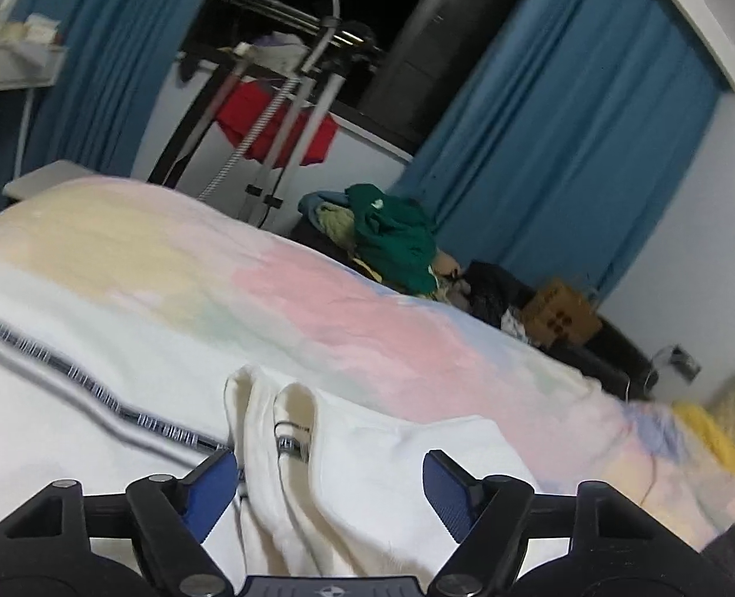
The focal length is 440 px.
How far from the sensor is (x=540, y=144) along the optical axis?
1.917 m

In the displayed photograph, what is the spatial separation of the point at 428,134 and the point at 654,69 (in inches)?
53.39

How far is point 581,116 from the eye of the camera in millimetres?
1884

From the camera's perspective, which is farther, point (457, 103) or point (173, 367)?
point (457, 103)

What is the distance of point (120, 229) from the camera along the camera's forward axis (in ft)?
1.486

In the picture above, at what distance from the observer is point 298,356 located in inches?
18.81

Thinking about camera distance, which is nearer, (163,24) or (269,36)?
(163,24)

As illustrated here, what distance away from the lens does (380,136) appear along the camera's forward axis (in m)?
1.875

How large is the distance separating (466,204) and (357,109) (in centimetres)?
65.6

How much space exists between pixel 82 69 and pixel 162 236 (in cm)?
155.4

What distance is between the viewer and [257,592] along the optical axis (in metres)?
0.054

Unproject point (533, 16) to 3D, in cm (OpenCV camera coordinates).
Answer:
(75.7, -127.8, 159.8)

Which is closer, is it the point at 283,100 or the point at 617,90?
the point at 283,100

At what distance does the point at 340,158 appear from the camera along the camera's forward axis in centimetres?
185.2

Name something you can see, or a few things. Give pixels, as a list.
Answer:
- bunched ribbed cuff [269,420]

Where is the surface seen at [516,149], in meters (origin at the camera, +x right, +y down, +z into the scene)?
(0.695, -0.704, 1.909)

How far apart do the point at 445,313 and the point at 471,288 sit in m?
1.034

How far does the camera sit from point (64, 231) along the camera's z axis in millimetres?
397
